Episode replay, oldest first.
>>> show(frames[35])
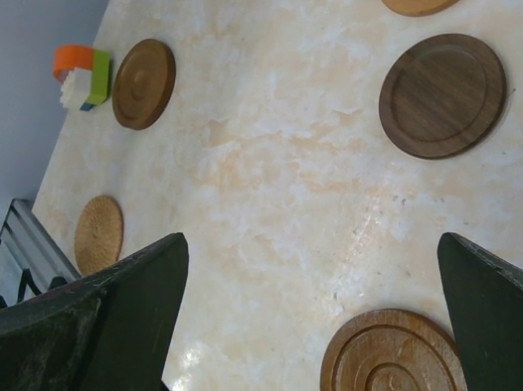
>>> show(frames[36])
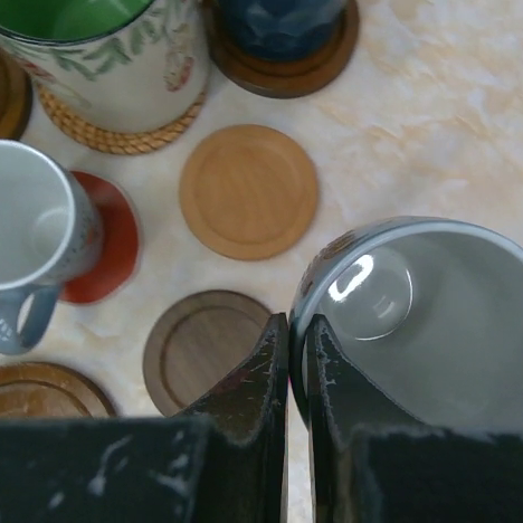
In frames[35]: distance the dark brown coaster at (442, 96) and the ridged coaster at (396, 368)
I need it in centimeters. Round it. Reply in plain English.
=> It's about 19 cm.
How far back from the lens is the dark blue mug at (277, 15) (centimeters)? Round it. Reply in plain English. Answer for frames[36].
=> Looks like 27 cm.
